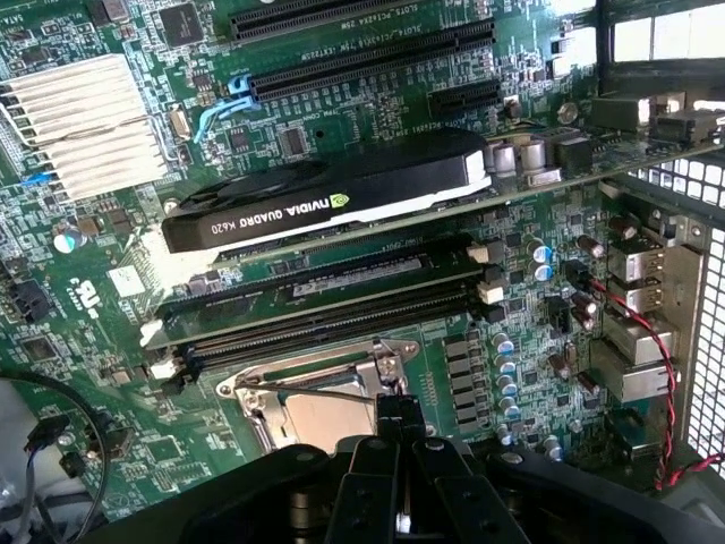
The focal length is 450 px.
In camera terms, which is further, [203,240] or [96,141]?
[96,141]

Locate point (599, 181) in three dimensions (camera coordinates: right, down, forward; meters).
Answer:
(0.102, -0.041, 0.190)

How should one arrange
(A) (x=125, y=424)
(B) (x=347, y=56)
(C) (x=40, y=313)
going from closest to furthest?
(B) (x=347, y=56)
(C) (x=40, y=313)
(A) (x=125, y=424)

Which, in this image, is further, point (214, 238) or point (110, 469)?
point (110, 469)

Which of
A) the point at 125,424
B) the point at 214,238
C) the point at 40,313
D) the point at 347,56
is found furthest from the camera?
the point at 125,424

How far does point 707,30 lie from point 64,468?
1.047ft

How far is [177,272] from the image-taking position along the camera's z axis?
0.635ft

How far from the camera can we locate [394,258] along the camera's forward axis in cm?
19.1

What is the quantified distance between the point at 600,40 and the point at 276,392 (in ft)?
0.664

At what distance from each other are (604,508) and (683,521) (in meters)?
0.012

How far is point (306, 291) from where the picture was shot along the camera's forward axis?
0.591 feet

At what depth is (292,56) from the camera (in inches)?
6.36

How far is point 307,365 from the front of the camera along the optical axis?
215 mm

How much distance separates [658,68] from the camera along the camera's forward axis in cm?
14.3

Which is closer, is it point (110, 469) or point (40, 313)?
point (40, 313)

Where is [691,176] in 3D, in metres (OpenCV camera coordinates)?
(0.102, -0.031, 0.137)

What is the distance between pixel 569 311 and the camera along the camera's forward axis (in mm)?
205

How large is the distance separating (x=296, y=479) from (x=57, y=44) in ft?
0.548

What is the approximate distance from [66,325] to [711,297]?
271 mm

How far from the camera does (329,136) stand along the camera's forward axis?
174 millimetres

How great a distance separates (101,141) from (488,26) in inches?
5.65

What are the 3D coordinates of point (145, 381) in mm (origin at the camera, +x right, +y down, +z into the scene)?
(-105, 51, 216)

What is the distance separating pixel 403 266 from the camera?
0.592 feet
